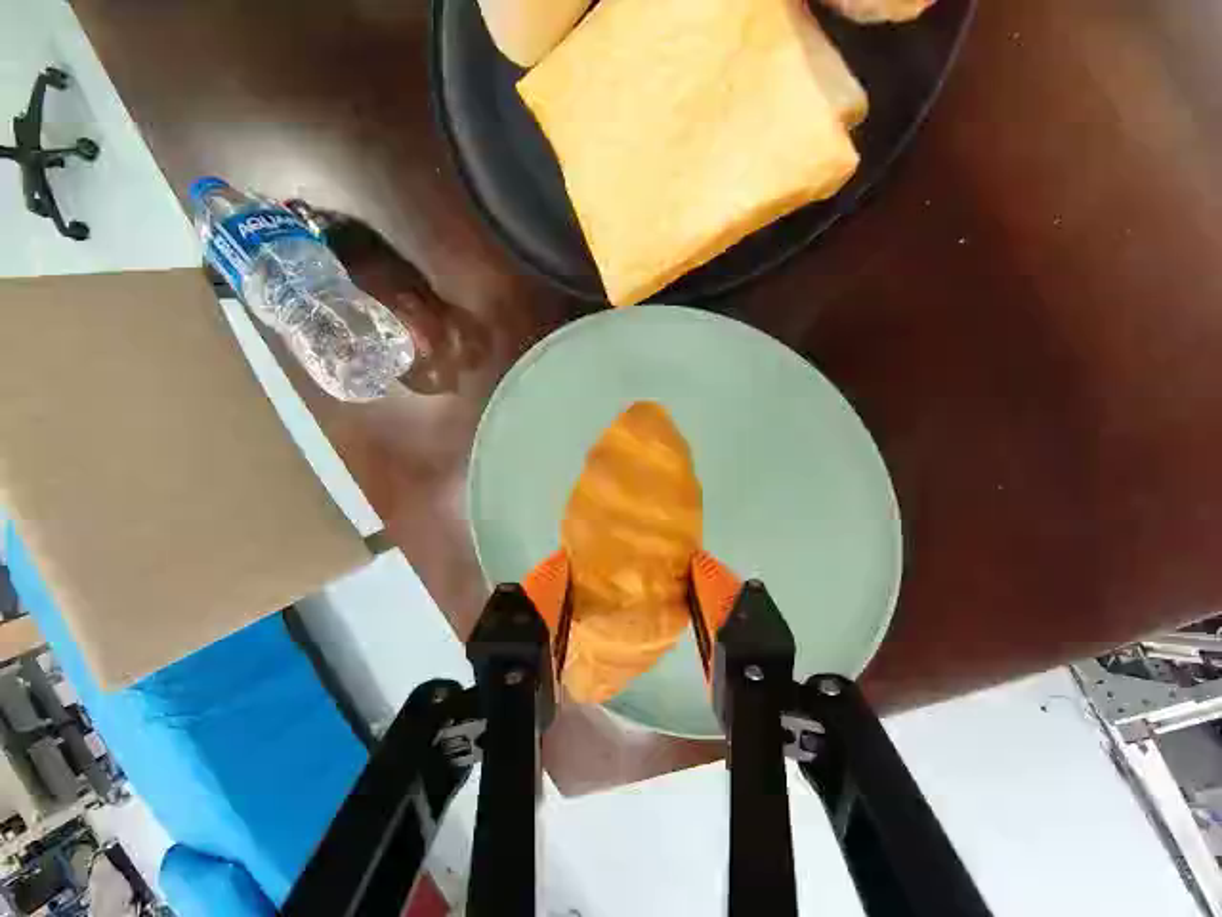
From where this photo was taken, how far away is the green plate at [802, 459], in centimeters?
In camera coordinates, the green plate at [802, 459] has a depth of 23.0 cm.
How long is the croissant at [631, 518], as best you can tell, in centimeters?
The physical length of the croissant at [631, 518] comes to roughly 10.9 cm.
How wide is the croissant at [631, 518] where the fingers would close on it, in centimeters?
The croissant at [631, 518] has a width of 5.2 cm.
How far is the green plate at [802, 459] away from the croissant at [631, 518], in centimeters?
In the real scene, the green plate at [802, 459] and the croissant at [631, 518] are separated by 10.9 cm, point to point.
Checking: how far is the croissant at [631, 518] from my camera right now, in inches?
The estimated depth of the croissant at [631, 518] from the camera is 6.6 in.
